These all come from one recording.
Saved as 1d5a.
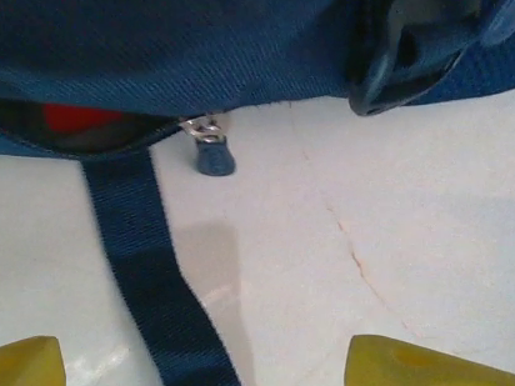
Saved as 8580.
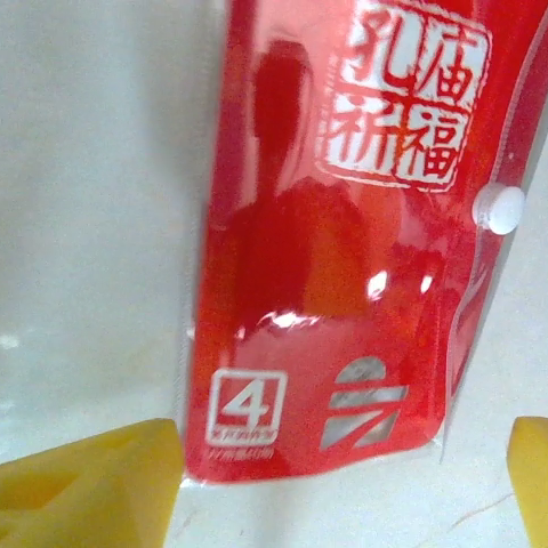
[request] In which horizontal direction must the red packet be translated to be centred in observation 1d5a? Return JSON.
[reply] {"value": "right"}
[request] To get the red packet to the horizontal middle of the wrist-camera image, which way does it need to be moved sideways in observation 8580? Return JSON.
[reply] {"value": "left"}
